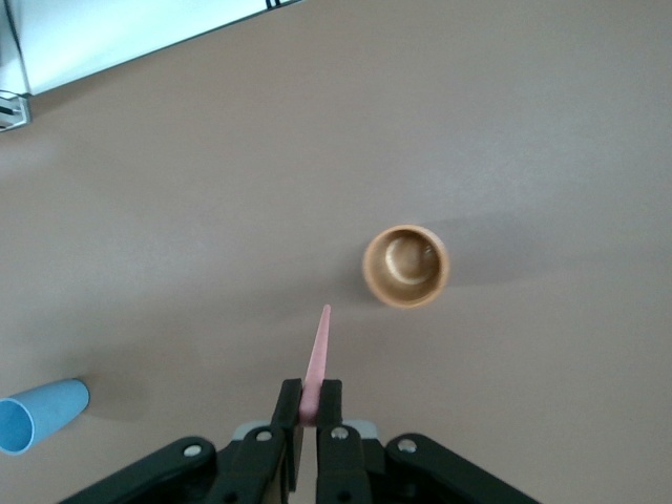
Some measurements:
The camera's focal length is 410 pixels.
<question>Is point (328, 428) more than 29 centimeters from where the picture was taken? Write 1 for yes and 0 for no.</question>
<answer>0</answer>
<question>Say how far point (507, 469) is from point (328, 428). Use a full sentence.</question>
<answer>The direct distance between point (507, 469) and point (328, 428) works out to 49.6 centimeters.</answer>
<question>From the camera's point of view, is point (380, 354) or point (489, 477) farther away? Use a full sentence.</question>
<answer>Between point (489, 477) and point (380, 354), the object deeper in the scene is point (380, 354).</answer>
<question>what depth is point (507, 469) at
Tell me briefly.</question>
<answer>Along the camera's viewing axis, point (507, 469) is 50.8 centimeters out.</answer>
